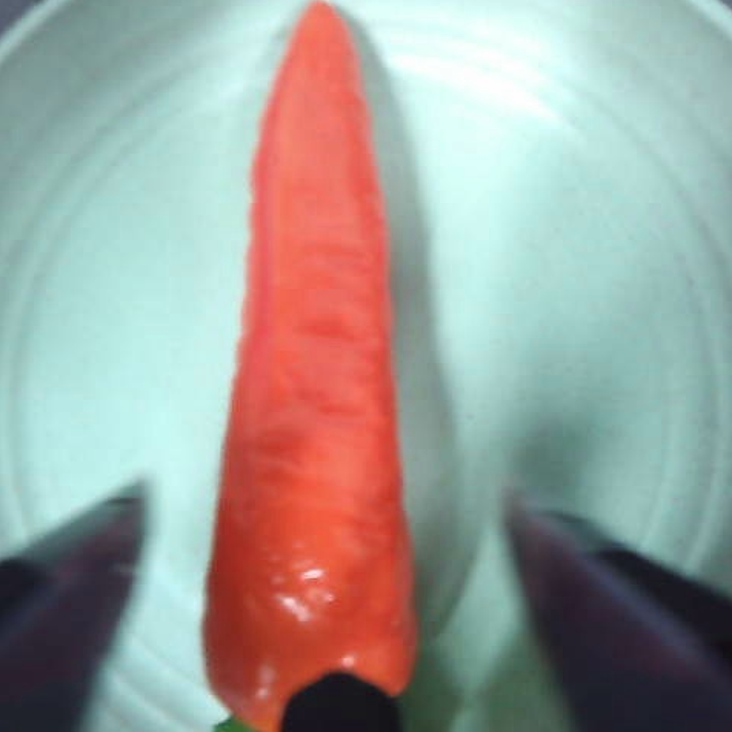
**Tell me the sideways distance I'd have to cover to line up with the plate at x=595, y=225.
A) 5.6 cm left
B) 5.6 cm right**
B

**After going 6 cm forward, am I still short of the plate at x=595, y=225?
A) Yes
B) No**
B

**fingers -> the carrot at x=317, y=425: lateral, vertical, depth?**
0.2 cm left, 1.9 cm up, 0.8 cm back

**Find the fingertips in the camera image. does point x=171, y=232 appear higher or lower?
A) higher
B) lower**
A

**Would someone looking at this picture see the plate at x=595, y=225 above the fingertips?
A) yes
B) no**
A

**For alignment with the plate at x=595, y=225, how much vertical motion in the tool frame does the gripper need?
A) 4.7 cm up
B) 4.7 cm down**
A

